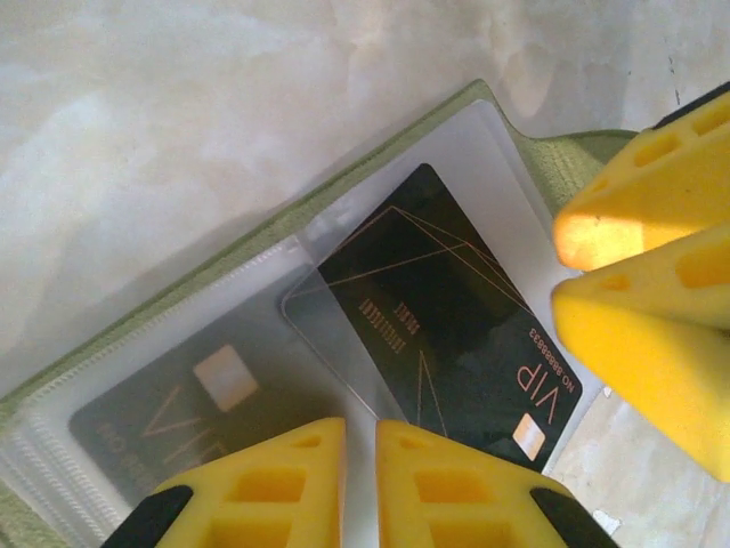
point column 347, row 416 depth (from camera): 11 cm
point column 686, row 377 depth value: 7 cm
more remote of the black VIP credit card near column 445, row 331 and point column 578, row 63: point column 578, row 63
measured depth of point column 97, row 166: 9 cm
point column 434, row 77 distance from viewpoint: 13 cm
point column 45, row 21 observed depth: 9 cm
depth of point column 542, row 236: 15 cm
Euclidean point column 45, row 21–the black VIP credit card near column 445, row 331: 11 cm
